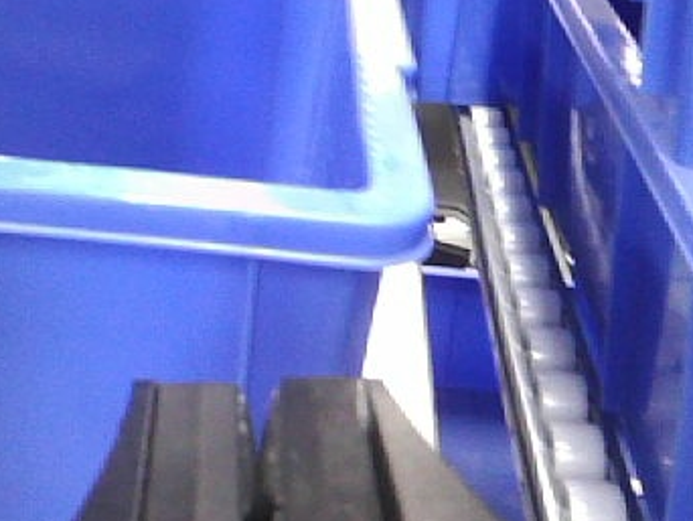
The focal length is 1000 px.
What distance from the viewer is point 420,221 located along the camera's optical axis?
0.276 meters

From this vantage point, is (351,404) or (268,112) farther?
(268,112)

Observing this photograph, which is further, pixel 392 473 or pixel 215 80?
pixel 215 80

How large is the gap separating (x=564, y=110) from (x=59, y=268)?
41.9 cm

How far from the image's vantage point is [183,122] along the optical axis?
57.3cm

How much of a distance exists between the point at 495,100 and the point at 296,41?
31.6cm

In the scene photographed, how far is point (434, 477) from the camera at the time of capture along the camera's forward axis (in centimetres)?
9.7

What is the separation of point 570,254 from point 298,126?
189 millimetres

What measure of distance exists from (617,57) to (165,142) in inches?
10.97

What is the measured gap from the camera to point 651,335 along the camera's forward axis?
16.09 inches

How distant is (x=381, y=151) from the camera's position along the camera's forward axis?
11.92 inches

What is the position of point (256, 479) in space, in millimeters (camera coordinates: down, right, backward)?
(21, -9, -99)

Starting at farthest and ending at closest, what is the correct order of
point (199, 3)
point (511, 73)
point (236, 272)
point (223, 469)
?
point (511, 73) > point (199, 3) > point (236, 272) > point (223, 469)

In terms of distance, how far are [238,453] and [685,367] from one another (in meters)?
0.273

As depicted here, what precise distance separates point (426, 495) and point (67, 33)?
20.06 inches

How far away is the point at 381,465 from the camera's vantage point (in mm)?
98

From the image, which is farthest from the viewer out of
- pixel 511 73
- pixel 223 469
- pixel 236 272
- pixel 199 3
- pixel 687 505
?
pixel 511 73

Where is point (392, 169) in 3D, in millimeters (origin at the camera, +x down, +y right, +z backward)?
(-27, 13, -294)

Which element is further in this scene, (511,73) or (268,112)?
(511,73)

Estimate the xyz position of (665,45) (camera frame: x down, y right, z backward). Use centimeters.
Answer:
(-7.2, 10.6, -34.4)

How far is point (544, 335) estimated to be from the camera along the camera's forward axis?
0.555m

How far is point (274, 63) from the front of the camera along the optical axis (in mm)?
551

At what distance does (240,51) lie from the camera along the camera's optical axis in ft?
1.821
